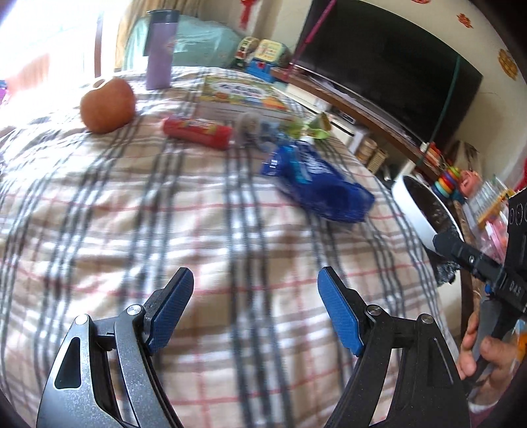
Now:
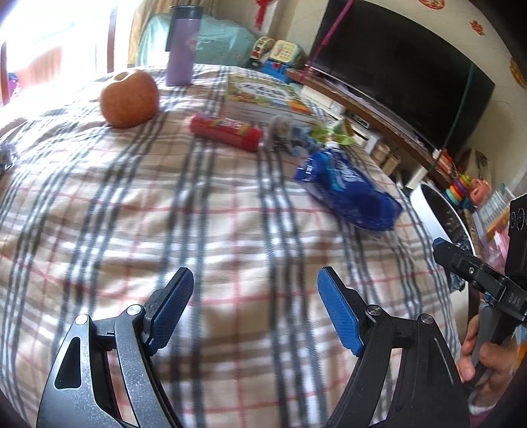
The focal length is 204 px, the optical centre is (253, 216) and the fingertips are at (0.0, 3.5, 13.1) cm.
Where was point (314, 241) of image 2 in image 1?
[280, 235]
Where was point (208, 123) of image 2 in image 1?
[179, 125]
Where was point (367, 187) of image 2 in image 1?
[334, 178]
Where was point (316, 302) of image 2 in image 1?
[280, 297]
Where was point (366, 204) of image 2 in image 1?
[333, 195]
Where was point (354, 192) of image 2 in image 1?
[321, 184]
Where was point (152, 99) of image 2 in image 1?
[128, 104]
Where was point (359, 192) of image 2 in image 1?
[326, 183]
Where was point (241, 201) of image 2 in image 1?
[206, 198]
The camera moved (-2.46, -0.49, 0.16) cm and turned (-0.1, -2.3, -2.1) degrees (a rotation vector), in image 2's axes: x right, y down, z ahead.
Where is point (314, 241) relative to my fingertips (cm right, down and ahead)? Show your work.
Same point in image 1: (280, 235)
Lens distortion: too large to triangulate
Depth ≈ 17.1 cm
Right of the camera ≈ 5.3 cm
Down from the camera ≈ 2.1 cm
Offset = (right, down, depth) - fingertips = (5.3, 2.1, 17.1) - (0.0, 3.5, 13.1) = (5.3, -1.4, 4.0) cm
Between the fingers? no
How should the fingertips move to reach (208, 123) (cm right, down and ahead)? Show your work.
Same point in image 1: (179, 125)
Lens distortion: too large to triangulate
Depth ≈ 22.4 cm
Right of the camera ≈ -5.4 cm
Down from the camera ≈ -11.2 cm
Offset = (right, down, depth) - fingertips = (-5.4, -11.2, 22.4) - (0.0, 3.5, 13.1) = (-5.4, -14.7, 9.3) cm
Between the fingers? no
